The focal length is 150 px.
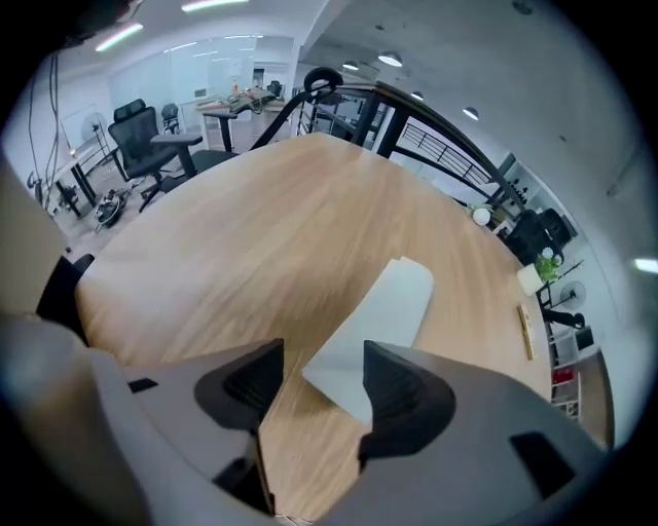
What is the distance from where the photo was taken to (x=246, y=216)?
0.605 feet

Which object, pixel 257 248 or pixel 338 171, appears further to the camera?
pixel 338 171

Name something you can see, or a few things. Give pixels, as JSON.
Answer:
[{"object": "glasses case", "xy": [386, 304]}]

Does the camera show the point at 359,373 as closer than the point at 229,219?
Yes

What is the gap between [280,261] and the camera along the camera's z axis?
0.529 feet

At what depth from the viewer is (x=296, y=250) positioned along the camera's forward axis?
0.174 metres

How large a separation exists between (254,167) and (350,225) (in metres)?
0.219

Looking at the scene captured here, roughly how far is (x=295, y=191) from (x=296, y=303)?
184 millimetres

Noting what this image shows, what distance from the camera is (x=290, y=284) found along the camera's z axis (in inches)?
5.92

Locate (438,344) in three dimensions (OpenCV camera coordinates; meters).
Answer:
(0.133, 0.095, 0.148)

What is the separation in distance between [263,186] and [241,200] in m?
0.050

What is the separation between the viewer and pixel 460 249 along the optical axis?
27.8 cm

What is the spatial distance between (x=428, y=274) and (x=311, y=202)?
0.668ft

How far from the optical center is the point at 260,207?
0.200 metres

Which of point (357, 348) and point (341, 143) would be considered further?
point (341, 143)

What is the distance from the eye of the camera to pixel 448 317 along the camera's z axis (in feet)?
0.566

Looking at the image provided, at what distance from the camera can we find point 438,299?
7.27 inches

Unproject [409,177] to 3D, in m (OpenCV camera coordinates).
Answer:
(0.279, -0.293, 0.441)
